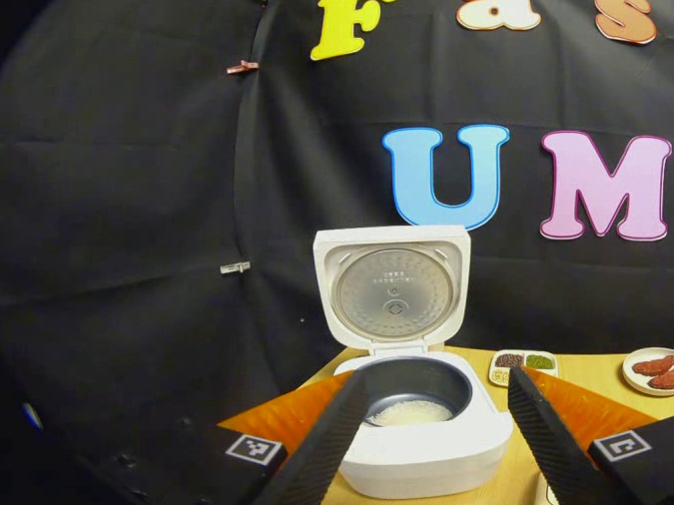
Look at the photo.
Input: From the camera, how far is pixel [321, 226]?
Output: The depth is 96.0 cm.
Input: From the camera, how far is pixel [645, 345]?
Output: The depth is 55.1 cm.
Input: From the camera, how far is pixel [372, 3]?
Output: The depth is 71.0 cm.
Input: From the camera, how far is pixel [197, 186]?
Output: The depth is 89.7 cm.
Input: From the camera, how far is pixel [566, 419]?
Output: The depth is 7.5 cm.
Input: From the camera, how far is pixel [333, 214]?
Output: The depth is 93.2 cm.
